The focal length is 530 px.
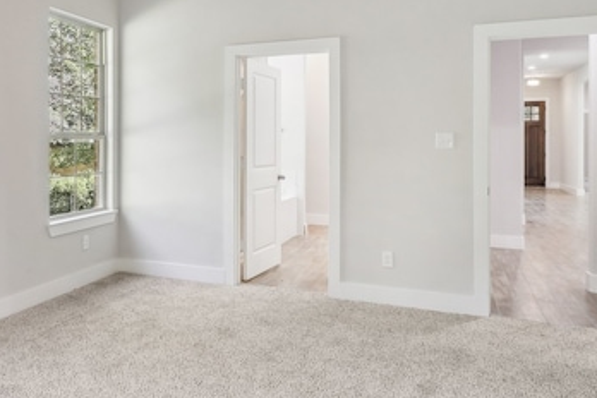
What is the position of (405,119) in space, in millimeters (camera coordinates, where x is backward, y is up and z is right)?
(-4153, 611, 787)

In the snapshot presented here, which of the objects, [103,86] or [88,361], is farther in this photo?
[103,86]

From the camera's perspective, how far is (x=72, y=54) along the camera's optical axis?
14.3 feet

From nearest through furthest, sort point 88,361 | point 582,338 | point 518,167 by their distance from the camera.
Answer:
1. point 88,361
2. point 582,338
3. point 518,167

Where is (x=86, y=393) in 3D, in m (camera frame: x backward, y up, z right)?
(-2.57, -0.95, -1.05)

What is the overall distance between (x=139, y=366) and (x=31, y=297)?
1.48m

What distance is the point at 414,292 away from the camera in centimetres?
424

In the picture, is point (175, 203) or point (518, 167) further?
point (518, 167)

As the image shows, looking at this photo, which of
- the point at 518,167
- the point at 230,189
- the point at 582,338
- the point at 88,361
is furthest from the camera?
the point at 518,167

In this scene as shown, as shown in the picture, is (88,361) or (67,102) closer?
(88,361)

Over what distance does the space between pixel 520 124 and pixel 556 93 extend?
8451mm

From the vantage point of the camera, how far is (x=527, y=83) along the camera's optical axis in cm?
1441

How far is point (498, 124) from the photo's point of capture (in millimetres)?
7081

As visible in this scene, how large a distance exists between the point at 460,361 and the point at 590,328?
123 centimetres

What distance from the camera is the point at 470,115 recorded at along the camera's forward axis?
4.02m

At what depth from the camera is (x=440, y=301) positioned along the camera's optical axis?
165 inches

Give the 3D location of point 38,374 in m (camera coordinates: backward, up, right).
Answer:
(-2.74, -0.93, -1.38)

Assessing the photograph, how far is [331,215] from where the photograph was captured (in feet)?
14.2

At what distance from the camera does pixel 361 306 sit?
4.19m

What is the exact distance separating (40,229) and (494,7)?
12.3ft

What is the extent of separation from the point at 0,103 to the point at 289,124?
178 inches

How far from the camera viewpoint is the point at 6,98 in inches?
139

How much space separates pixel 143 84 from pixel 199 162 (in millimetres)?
913
